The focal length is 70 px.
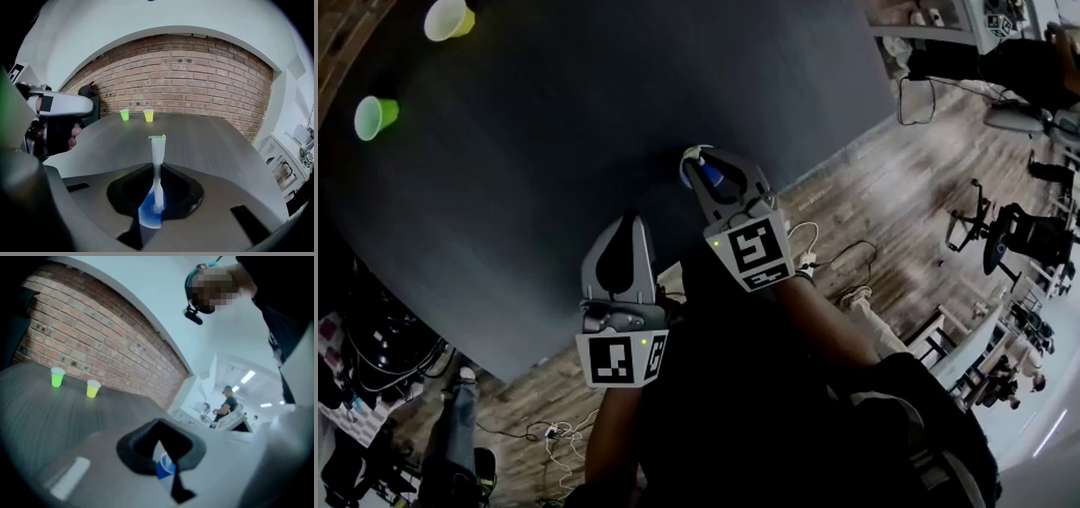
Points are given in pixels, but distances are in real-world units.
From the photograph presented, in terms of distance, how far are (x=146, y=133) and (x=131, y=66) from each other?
0.597m

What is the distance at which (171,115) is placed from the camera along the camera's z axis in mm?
603

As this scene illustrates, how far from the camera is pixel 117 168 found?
0.215 meters

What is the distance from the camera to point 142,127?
45.4 centimetres

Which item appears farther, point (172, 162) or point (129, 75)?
point (129, 75)

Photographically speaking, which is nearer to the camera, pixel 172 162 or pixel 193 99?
pixel 172 162

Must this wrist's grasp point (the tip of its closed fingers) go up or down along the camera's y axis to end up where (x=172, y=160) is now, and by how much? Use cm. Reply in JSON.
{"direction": "down", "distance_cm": 6.4}

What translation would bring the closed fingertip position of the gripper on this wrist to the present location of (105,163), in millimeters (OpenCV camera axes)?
(-183, 82, 121)

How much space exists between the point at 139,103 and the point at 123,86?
23.9 cm

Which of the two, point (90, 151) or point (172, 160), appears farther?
point (90, 151)

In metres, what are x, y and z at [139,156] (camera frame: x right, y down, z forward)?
(-0.064, 0.110, 0.262)

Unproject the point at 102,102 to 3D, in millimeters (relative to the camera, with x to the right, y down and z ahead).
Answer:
(-676, -290, 777)

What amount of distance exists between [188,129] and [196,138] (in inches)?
3.38

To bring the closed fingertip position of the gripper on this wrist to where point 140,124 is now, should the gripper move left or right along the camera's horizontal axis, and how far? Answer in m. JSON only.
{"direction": "left", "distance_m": 0.101}

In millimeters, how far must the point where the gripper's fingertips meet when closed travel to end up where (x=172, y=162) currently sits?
154

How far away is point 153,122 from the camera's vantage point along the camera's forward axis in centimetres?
50.1

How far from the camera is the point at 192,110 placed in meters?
0.594

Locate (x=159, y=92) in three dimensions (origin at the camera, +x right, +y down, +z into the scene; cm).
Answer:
(1.9, -28.5, 59.3)

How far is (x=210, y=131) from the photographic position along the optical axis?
372 millimetres

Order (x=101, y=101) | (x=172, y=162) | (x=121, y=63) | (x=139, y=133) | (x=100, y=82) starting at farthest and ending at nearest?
(x=101, y=101), (x=100, y=82), (x=121, y=63), (x=139, y=133), (x=172, y=162)

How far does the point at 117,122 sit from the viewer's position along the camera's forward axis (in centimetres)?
53.8

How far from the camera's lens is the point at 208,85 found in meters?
0.468

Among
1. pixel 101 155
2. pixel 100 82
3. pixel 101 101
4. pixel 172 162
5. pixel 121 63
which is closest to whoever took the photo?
pixel 172 162

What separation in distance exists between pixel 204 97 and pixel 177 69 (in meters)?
0.309

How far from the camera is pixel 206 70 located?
16.50 inches

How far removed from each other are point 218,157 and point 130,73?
0.826m

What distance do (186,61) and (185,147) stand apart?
23.56 inches
